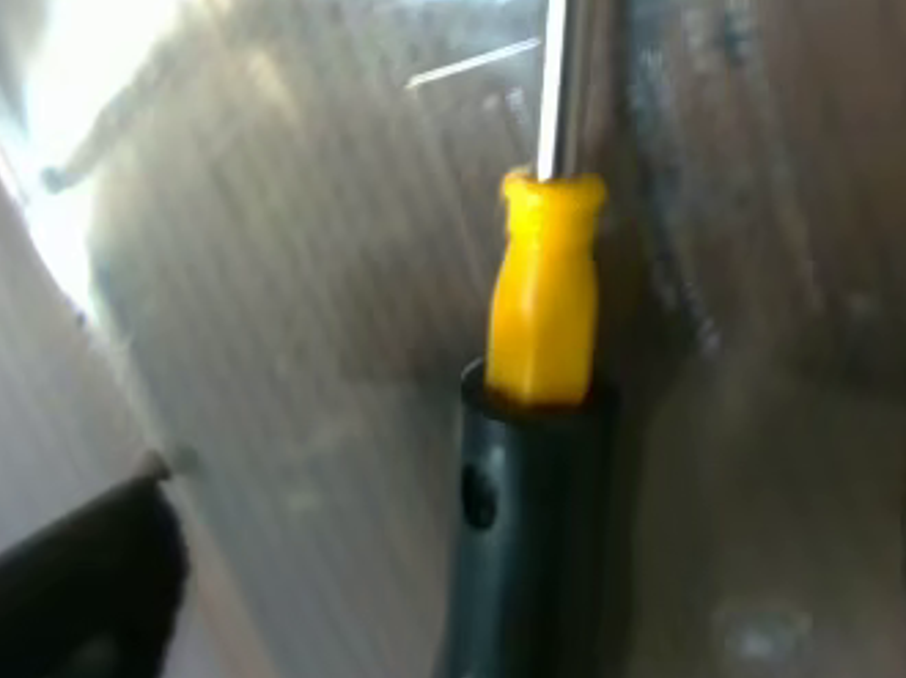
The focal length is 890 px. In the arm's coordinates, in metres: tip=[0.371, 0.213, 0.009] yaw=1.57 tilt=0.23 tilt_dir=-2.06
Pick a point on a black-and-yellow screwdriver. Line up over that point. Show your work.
Black-and-yellow screwdriver: at (523, 671)
Spot straight below the gripper: (548, 521)
Gap right in the picture ≈ -0.002 m
Gap up in the picture ≈ -0.020 m
Picture right, in the arm's axes = (cos(yaw), sin(yaw)) = (cos(1.57), sin(1.57)) = (0.001, 1.000)
Picture up, in the arm's axes = (-sin(yaw), cos(yaw)) = (-1.000, 0.001)
Move = gap right × picture right + gap up × picture up = -0.002 × (0.001, 1.000) + (-0.020) × (-1.000, 0.001) = (0.020, -0.002) m
New position = tip + move = (0.371, 0.213) + (0.020, -0.002) = (0.391, 0.211) m
Distance to move = √(0.020² + (-0.002)²) = 0.02010 m
Lined up to begin with (within 0.02 m)? 0.02010 ≥ 0.02, so no
